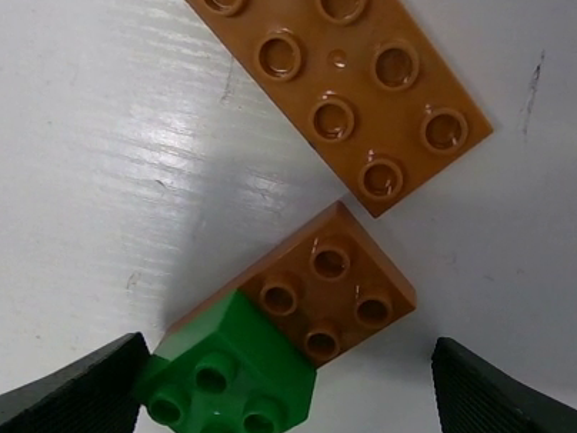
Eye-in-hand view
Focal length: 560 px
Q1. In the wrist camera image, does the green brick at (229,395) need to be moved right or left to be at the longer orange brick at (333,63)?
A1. right

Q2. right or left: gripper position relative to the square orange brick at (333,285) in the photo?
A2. left

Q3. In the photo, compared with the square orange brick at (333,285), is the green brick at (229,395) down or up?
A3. down

